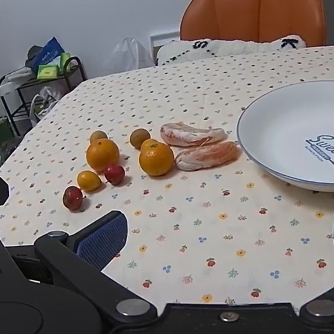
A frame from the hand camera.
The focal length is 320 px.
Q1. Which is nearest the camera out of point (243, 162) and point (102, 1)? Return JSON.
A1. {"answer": "point (243, 162)"}

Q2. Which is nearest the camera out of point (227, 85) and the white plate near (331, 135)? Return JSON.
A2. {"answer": "white plate near (331, 135)"}

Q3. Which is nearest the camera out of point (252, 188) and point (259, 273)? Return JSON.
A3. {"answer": "point (259, 273)"}

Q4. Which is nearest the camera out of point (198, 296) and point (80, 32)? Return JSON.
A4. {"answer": "point (198, 296)"}

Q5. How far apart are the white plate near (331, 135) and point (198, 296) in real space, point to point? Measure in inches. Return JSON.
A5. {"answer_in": 9.6}

